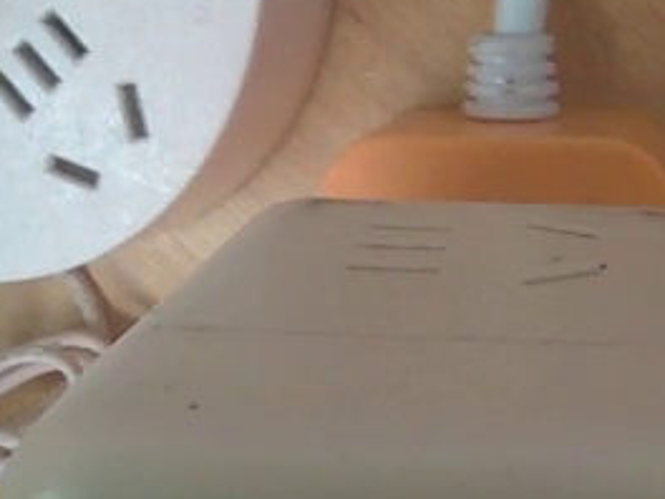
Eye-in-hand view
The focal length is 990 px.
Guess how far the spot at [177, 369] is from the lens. I'd estimate 70 mm.
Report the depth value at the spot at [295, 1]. 144 mm or so.
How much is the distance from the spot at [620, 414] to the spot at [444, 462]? Estimated: 12 mm.
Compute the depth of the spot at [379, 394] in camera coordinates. That's 65 mm.
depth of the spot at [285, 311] 80 mm.
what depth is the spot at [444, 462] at 59 mm.
